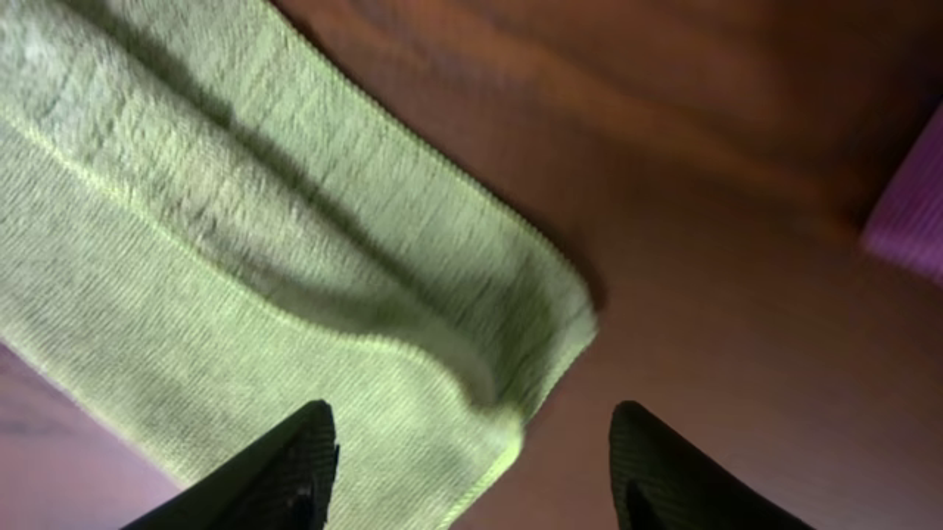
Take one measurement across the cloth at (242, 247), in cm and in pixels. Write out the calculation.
Actual span ≈ 15.6 cm
Edge pixels: (97, 418), (368, 99)
Span in the image = √((368 - 97)² + (418 - 99)²) = 419 px
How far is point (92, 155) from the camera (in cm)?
15.3
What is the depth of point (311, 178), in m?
0.165
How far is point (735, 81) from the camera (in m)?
0.158
